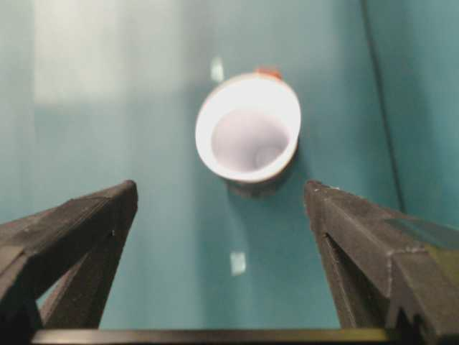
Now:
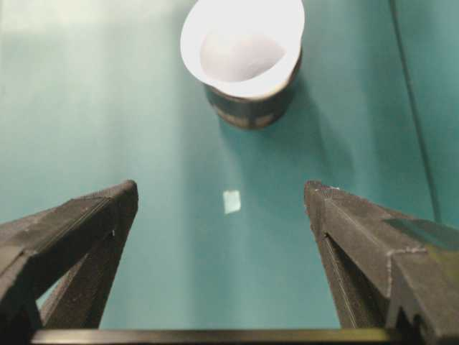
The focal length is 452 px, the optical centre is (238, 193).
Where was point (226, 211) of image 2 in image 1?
[233, 272]
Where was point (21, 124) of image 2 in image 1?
[50, 188]
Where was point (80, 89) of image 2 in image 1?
[104, 157]
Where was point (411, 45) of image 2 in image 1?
[398, 123]
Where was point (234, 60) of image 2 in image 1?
[242, 140]
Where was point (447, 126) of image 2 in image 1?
[428, 198]
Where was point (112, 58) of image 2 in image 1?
[133, 129]
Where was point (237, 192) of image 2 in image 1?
[242, 255]
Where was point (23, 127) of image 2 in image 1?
[52, 190]
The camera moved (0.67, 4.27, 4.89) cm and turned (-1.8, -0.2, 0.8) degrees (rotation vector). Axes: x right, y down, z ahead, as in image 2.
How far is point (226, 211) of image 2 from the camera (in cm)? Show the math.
Same point in image 1: (233, 272)
Lens distortion: small
With the camera's turn undone = (233, 272) rotated by (1.8, 0.2, -0.8) degrees = (236, 257)
Parallax in y = 257 − 211 = 46 px
Pixels from centre = 257 − 193 = 64 px
Depth = (focal length × move down − pixels from centre × move ahead) / parallax = (452 × 4.27 − 64 × 4.89) / 46 = (1930.04 − 312.96) / 46 = 1617.08 / 46 = 35.2 cm
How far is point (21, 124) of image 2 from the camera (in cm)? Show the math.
Same point in image 1: (50, 188)
Lens distortion: small
With the camera's turn undone = (50, 188) rotated by (1.8, 0.2, -0.8) degrees = (52, 176)
Parallax in y = 176 − 124 = 52 px
Pixels from centre = 176 − 193 = -17 px
Depth = (focal length × move down − pixels from centre × move ahead) / parallax = (452 × 4.27 − (-17) × 4.89) / 52 = (1930.04 − (-83.13)) / 52 = 2013.17 / 52 = 38.7 cm
